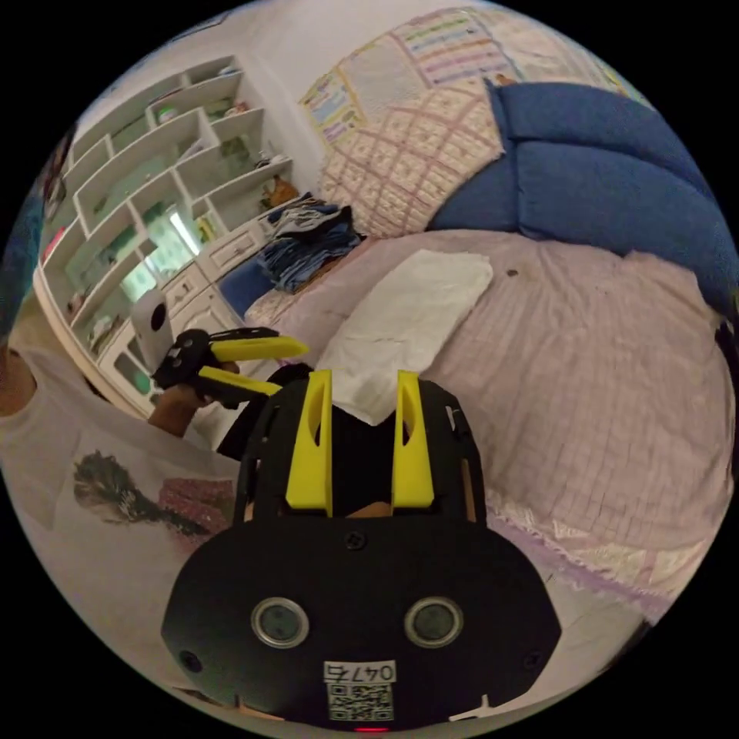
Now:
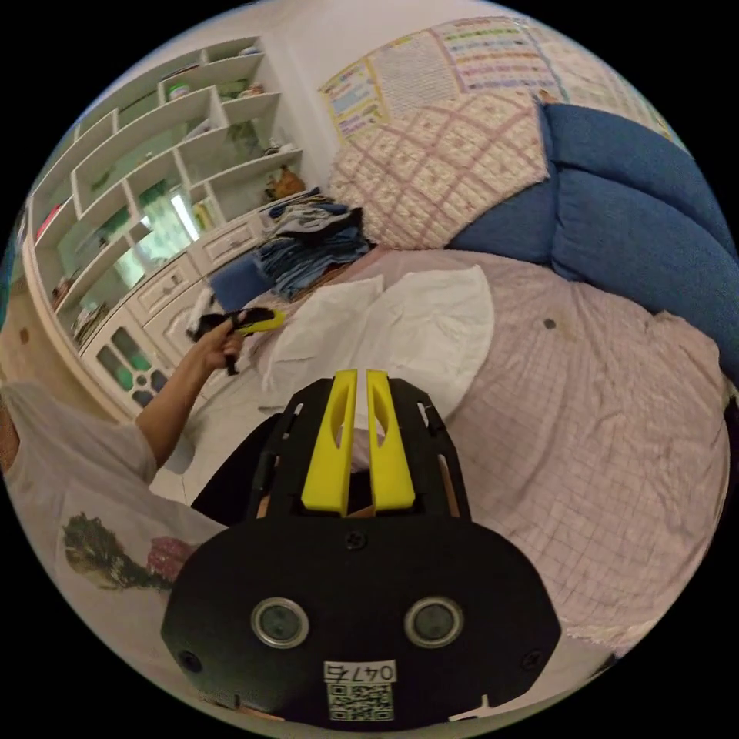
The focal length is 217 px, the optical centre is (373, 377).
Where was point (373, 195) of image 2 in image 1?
[359, 193]
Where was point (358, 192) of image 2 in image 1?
[345, 192]
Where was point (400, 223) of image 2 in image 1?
[384, 214]
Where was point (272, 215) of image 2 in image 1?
[270, 220]
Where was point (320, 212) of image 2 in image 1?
[313, 213]
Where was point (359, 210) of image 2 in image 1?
[348, 208]
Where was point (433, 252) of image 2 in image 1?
[415, 235]
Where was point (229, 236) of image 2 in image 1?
[233, 244]
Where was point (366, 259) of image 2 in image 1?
[358, 250]
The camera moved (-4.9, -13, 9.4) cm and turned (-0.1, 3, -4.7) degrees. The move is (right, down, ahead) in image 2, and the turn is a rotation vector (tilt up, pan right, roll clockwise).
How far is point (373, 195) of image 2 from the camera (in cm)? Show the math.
In image 1: (359, 193)
Lens distortion: too large to triangulate
Depth: about 89.5 cm
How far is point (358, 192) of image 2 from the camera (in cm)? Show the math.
In image 1: (345, 192)
Lens distortion: too large to triangulate
Depth: about 95.5 cm
